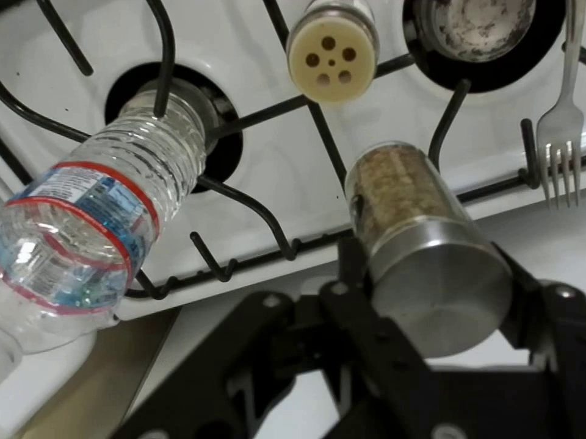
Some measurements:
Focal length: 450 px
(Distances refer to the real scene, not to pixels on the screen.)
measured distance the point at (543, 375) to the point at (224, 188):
241 mm.
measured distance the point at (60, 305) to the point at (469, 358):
254 mm.
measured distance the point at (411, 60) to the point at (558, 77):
115 mm.
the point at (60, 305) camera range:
190 mm.
